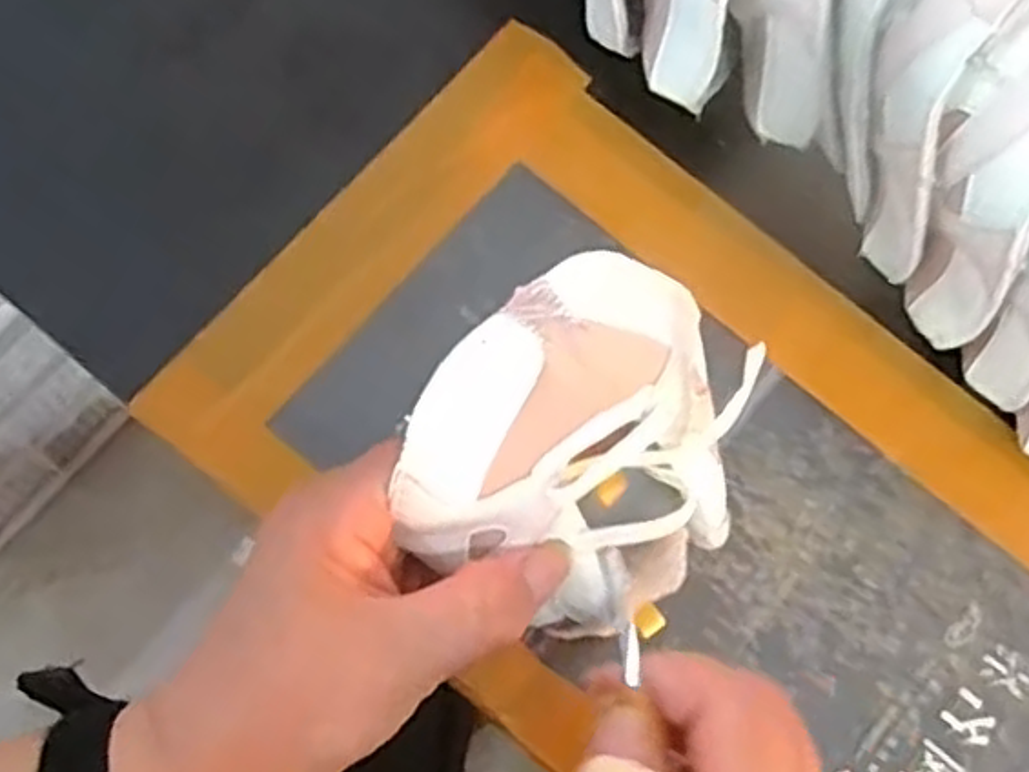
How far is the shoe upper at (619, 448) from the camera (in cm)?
30.6
